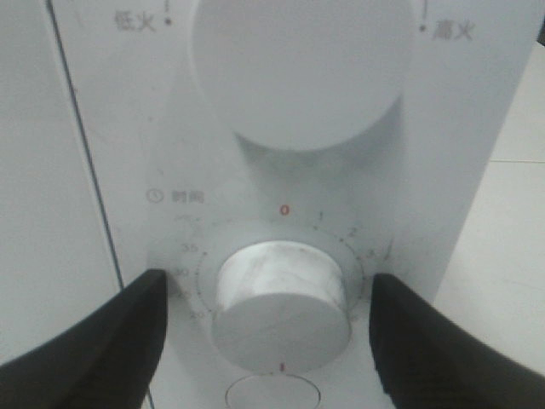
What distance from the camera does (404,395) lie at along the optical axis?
0.097 m

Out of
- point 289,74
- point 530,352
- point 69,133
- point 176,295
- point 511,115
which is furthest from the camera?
point 511,115

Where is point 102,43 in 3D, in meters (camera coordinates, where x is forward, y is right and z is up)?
(0.086, -0.034, 0.029)

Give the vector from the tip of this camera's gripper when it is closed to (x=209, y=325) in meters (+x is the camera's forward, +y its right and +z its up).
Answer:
(0.015, -0.020, -0.012)

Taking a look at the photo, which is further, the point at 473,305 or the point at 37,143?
the point at 473,305

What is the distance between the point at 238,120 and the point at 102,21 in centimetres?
3.4

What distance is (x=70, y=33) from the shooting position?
85 mm

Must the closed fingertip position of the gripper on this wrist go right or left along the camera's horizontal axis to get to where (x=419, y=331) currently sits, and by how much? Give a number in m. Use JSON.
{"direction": "right", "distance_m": 0.031}

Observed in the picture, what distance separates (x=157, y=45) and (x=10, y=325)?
107 millimetres

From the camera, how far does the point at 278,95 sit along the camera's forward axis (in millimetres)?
74

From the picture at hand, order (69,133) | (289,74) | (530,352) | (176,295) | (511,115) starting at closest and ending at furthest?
(289,74), (69,133), (176,295), (530,352), (511,115)

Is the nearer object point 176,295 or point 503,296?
point 176,295

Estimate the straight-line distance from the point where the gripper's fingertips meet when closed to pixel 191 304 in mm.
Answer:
27

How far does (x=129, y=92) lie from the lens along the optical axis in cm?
9.2

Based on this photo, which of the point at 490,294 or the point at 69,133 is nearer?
the point at 69,133

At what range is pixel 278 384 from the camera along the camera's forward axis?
155 millimetres

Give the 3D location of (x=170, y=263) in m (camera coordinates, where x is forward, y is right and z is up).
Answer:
(0.120, -0.029, -0.021)

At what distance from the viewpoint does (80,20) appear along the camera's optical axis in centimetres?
8.3

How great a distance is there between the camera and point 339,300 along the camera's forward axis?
4.34 inches

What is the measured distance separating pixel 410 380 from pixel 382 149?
5.1 cm

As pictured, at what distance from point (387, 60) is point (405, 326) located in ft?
0.194

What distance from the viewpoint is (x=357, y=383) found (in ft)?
0.508

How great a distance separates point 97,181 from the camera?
10.5cm

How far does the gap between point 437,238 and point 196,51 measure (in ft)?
0.264

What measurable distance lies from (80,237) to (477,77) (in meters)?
0.105

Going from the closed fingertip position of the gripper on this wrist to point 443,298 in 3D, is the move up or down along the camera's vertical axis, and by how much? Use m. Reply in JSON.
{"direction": "down", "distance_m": 0.036}

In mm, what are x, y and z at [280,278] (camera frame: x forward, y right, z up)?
(106, 2, -22)
